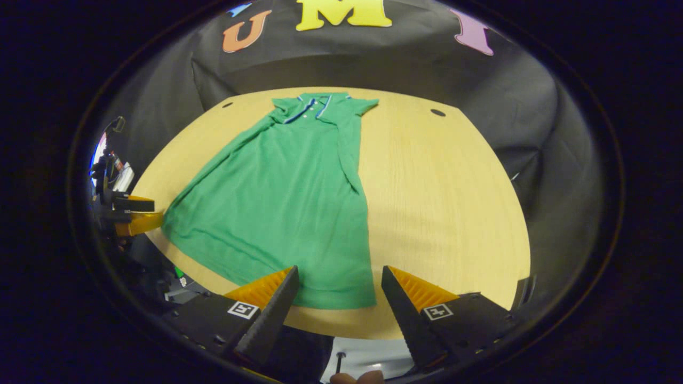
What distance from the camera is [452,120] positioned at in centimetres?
40.6

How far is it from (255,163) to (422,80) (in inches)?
24.85

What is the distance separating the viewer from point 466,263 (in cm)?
17.0

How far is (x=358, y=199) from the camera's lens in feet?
0.763

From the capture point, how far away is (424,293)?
0.089 metres

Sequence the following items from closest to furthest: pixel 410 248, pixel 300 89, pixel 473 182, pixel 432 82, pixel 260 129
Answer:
pixel 410 248 < pixel 473 182 < pixel 260 129 < pixel 432 82 < pixel 300 89

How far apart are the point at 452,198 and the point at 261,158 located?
13.28 inches

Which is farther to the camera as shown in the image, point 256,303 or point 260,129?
point 260,129

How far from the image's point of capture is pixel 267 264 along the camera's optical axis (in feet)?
0.575

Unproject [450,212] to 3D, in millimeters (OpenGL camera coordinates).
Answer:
(161, -26, -219)

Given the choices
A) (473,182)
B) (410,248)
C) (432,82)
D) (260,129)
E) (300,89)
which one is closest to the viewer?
(410,248)

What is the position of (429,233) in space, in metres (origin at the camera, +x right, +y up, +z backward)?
(0.116, -0.056, -0.200)

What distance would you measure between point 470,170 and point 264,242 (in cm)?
38.9

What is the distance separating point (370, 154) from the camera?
0.957 feet

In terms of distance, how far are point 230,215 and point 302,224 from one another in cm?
11.6

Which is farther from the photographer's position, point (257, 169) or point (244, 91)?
point (244, 91)

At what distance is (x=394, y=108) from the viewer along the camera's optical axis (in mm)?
426

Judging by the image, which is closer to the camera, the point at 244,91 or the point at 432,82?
the point at 432,82

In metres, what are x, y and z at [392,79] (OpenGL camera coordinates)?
(0.186, 0.491, -0.465)

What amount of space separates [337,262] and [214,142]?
440 mm

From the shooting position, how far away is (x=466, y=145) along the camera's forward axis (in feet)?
1.071

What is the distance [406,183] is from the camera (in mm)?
251

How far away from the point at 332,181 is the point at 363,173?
0.165ft
